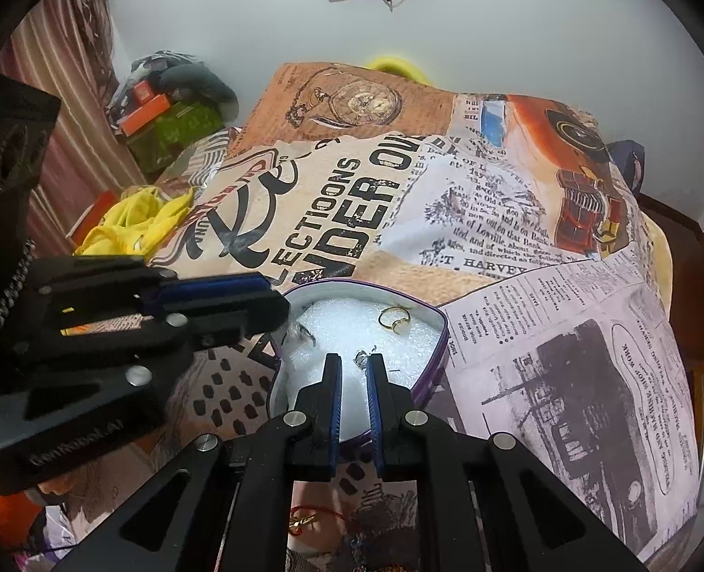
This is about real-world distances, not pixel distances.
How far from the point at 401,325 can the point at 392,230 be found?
3.52 inches

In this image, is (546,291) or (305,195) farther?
(305,195)

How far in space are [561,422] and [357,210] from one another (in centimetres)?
21.7

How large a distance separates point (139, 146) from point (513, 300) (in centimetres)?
182.6

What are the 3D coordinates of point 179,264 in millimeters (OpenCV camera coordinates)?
(-157, -21, 225)

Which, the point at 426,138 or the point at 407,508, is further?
the point at 426,138

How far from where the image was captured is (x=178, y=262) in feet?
0.74

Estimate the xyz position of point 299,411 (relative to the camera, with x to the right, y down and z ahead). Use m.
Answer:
(-0.016, 0.038, 0.079)

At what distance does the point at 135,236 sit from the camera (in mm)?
453

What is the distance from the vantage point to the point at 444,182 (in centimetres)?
24.1

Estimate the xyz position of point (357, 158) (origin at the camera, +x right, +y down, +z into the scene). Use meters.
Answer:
(0.006, -0.130, 0.272)

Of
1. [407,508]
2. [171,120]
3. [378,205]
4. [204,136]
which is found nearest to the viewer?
[407,508]

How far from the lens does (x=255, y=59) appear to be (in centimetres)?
106.9

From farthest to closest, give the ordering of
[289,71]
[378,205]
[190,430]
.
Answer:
1. [289,71]
2. [378,205]
3. [190,430]

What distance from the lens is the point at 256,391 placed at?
0.16 metres

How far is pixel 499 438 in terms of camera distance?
6.4cm

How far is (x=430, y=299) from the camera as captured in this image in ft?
0.61

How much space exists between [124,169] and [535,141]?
1966mm

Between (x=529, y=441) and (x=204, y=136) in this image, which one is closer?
(x=529, y=441)

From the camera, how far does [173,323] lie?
8.2 cm

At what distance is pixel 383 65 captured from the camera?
98.1cm

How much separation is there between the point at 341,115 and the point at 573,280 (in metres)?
0.43

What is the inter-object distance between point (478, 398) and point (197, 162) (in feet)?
3.60
